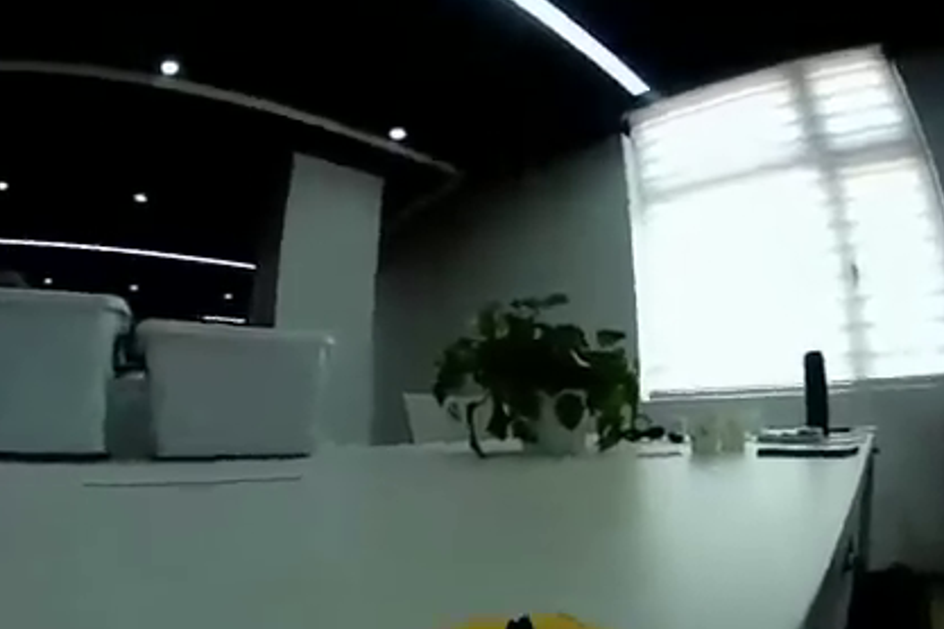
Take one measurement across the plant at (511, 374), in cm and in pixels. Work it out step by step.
Real size ≈ 39.4 cm
Opposite edges: (435, 377), (634, 370)
Size in the image = √((634 - 435)² + (377 - 370)²) = 199 px
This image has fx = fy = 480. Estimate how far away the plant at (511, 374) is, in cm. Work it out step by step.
Depth = focal length × real size / size in the image = 480 × 39.4 / 199 = 95.0 cm
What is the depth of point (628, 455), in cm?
84.0
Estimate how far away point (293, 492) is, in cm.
46.7
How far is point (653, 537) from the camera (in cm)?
28.6
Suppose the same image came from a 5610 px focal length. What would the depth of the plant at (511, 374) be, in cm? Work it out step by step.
Depth = focal length × real size / size in the image = 5610 × 39.4 / 199 = 1110.7 cm
